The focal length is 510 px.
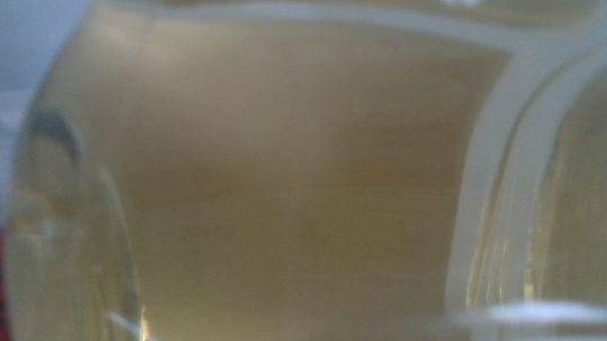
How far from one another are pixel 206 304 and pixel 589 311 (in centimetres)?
16.1

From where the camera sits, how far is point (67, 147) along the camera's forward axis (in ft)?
0.74

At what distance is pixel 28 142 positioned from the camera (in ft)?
0.73

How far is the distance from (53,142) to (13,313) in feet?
0.24

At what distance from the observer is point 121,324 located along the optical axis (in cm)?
18.7

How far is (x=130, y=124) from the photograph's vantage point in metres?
0.23

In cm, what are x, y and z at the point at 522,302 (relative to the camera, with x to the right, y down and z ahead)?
(3.8, 2.3, 8.9)

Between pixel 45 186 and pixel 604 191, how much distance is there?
0.836 ft

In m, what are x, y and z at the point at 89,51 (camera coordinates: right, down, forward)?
(-0.104, -0.058, 0.252)

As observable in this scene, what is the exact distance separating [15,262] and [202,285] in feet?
0.46

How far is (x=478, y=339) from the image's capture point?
0.11 metres

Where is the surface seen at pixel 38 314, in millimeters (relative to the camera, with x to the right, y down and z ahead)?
(-99, 54, 196)

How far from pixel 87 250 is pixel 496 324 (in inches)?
6.81

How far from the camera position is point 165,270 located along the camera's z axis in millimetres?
209

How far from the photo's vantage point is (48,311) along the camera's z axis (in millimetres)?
197

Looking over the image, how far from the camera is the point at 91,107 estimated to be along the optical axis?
0.23 meters

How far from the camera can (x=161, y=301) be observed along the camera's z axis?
9.6 cm
